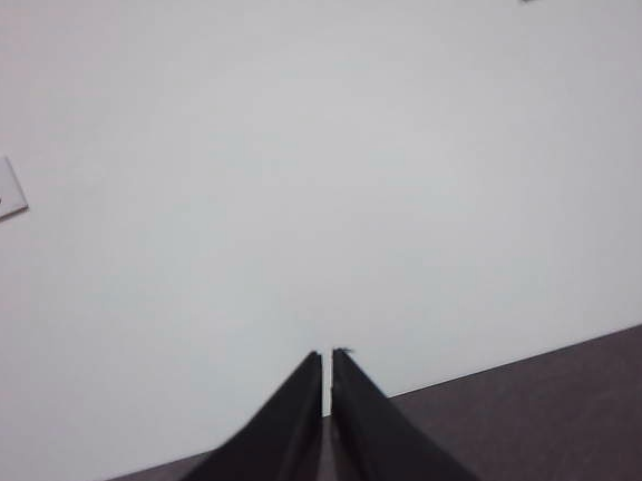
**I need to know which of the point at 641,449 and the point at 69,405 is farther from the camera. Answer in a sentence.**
I think the point at 69,405.

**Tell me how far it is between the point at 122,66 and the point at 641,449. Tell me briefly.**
Just about 0.786m.

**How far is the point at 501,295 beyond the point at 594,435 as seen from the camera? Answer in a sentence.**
The gap is 0.214m.

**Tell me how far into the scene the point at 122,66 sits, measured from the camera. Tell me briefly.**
0.741m or so.

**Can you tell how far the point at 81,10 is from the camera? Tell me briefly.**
About 0.737m from the camera.

